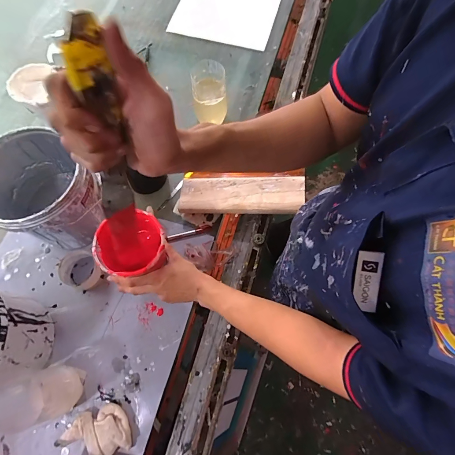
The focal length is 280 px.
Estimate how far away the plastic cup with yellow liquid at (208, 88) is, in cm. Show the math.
Opposite edges: (206, 59), (211, 123)
True size ≈ 16.4 cm
Size in pixels = √((211 - 206)² + (123 - 59)²) = 64 px
Depth = focal length · true size / size in pixels = 280 · 16.4 / 64 = 71.8 cm
